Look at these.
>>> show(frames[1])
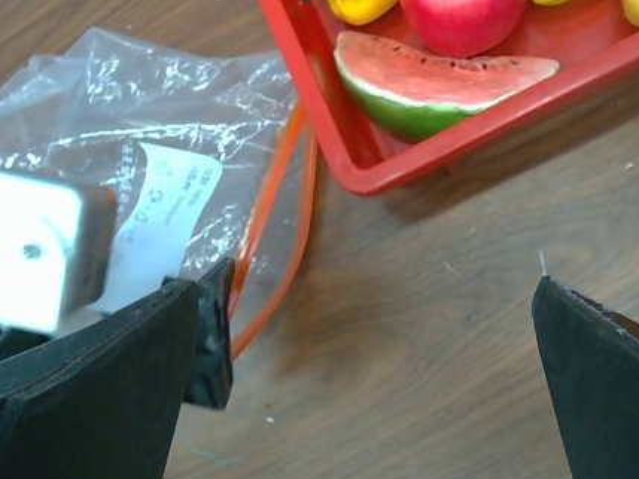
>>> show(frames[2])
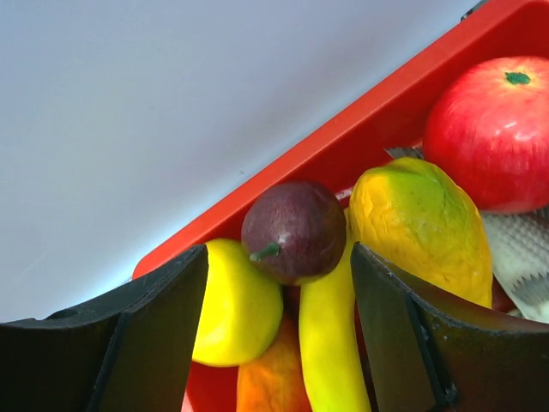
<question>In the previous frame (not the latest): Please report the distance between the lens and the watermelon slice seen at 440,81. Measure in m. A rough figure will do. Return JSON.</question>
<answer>{"value_m": 0.36}</answer>
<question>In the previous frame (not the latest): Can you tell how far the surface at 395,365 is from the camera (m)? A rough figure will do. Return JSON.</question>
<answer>{"value_m": 0.39}</answer>
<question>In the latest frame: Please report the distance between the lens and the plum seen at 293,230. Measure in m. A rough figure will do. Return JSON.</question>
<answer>{"value_m": 0.16}</answer>
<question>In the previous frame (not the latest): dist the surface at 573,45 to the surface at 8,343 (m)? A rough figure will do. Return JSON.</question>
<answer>{"value_m": 0.35}</answer>
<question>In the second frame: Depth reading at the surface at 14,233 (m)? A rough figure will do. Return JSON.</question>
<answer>{"value_m": 0.21}</answer>
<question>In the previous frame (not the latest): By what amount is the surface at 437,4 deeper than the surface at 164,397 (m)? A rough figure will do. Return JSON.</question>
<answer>{"value_m": 0.20}</answer>
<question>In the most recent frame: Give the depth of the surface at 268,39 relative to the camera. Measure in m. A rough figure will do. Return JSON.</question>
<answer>{"value_m": 0.19}</answer>
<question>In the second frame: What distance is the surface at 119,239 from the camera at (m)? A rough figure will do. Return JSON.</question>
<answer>{"value_m": 0.28}</answer>
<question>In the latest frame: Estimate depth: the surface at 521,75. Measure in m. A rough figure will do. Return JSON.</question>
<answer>{"value_m": 0.16}</answer>
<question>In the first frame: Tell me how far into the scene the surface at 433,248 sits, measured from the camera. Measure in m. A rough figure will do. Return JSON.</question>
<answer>{"value_m": 0.38}</answer>
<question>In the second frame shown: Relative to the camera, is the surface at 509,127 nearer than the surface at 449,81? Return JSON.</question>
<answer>{"value": true}</answer>
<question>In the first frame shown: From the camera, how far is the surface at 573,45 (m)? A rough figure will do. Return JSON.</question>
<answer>{"value_m": 0.36}</answer>
